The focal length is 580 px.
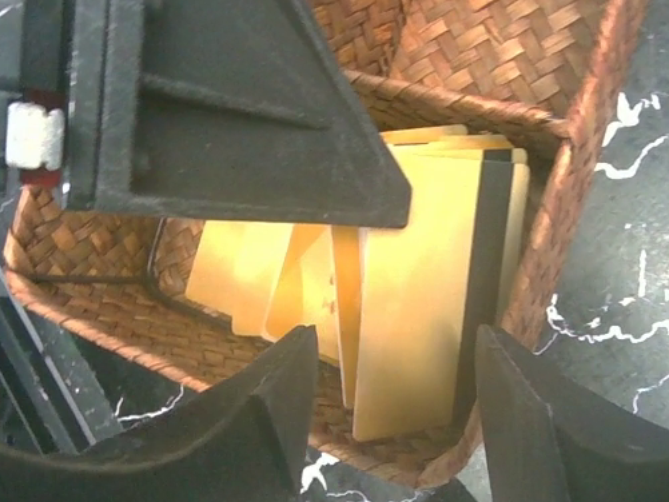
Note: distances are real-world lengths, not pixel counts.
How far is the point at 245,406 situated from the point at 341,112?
0.256ft

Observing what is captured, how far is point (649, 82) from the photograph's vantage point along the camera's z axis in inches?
8.18

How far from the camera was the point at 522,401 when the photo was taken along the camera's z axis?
3.51 inches

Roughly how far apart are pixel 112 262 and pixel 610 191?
210mm

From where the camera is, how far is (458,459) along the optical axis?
158mm

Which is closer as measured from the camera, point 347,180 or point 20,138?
point 20,138

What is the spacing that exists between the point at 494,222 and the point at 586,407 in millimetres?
96

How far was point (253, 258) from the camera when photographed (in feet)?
0.885

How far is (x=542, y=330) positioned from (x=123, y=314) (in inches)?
6.65

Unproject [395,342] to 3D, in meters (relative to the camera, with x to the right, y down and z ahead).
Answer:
(0.018, 0.027, 0.167)

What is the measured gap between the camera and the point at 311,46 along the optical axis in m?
0.132

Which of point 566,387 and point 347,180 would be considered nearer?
point 566,387

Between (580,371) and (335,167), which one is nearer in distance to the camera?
(335,167)

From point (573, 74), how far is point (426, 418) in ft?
0.476

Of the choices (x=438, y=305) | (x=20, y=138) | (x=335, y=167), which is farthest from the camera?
(x=438, y=305)

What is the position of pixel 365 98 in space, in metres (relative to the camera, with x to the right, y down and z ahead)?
(0.010, -0.049, 0.188)

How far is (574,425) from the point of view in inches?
2.94

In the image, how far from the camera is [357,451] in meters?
0.169

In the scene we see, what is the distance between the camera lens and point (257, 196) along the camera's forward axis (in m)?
0.134

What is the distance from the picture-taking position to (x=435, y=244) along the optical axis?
16.5cm

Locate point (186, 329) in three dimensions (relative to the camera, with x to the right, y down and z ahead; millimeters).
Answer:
(-62, 33, 255)

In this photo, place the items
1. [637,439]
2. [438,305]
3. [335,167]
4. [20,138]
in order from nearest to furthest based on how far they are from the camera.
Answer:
[637,439]
[20,138]
[335,167]
[438,305]

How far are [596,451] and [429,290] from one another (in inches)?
4.30
